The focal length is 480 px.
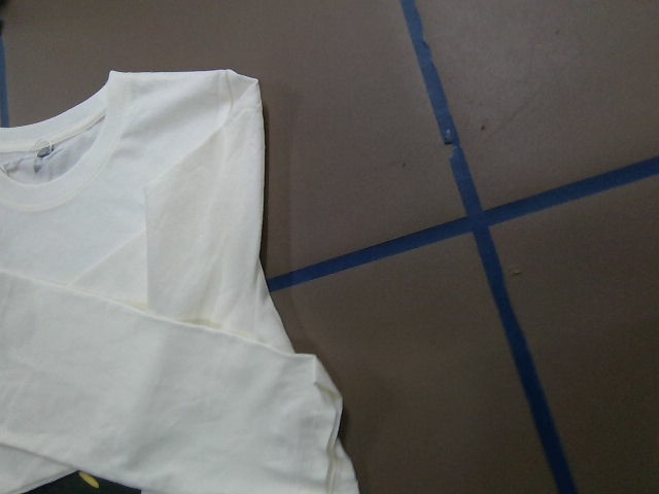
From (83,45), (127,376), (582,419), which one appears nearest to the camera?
(582,419)

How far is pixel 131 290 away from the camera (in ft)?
1.224

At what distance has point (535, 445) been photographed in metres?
0.265

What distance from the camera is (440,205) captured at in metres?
0.306

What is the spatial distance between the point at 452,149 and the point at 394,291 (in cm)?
10.0

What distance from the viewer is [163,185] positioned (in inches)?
14.65

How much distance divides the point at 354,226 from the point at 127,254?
0.624ft

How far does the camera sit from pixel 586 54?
11.41 inches

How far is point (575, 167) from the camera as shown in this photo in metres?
0.282

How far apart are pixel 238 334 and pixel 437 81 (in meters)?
0.220

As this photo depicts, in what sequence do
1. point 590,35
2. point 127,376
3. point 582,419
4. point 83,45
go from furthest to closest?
point 83,45, point 127,376, point 590,35, point 582,419

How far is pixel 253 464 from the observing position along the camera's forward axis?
12.45 inches

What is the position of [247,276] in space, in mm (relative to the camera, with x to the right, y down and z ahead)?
(-59, 22, 339)

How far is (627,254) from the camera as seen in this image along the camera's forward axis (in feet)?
0.869

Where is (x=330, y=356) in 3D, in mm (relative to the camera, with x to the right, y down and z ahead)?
(-1, 74, 316)

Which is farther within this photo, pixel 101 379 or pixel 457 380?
pixel 101 379

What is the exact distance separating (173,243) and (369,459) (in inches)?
8.16

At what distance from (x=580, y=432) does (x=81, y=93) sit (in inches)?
18.71

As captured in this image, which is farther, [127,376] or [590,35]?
[127,376]

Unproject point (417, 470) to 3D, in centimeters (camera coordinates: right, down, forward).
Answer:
(5.2, 13.5, 28.5)

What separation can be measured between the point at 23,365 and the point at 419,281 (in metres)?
0.339

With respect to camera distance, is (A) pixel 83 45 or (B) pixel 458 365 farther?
(A) pixel 83 45

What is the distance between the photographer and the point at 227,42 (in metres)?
0.389
